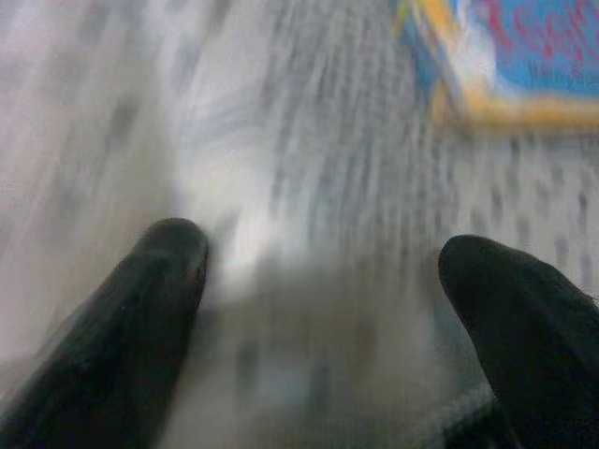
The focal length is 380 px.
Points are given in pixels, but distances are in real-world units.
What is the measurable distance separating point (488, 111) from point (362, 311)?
0.279 feet

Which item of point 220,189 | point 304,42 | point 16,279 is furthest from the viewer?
point 304,42

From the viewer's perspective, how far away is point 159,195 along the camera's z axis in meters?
0.100

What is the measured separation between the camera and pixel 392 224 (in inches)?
4.45

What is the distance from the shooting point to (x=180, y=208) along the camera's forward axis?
0.100 metres

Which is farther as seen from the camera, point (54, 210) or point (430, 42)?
point (430, 42)

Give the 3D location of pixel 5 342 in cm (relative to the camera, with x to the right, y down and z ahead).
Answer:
(-6.2, 2.5, 7.9)

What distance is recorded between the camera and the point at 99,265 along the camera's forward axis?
0.090 m

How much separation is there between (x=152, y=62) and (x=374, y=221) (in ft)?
0.257

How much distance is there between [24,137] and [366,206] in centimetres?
9.0

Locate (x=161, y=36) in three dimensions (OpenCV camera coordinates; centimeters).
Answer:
(-4.2, -5.5, 11.1)

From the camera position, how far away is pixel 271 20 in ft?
0.405

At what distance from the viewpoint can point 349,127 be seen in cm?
11.9

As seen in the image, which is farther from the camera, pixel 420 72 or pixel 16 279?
pixel 420 72

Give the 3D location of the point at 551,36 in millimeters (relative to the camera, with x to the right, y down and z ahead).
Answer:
(100, -76, 154)

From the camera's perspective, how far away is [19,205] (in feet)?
0.287

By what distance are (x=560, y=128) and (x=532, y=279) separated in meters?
0.105

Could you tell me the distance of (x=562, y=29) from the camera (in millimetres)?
158

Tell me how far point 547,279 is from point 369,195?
0.053 m

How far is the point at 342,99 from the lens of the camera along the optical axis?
0.401 ft

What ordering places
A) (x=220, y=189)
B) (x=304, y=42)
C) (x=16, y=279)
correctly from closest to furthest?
(x=16, y=279), (x=220, y=189), (x=304, y=42)

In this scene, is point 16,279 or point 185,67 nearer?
point 16,279

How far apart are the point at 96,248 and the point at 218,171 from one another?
0.036 m
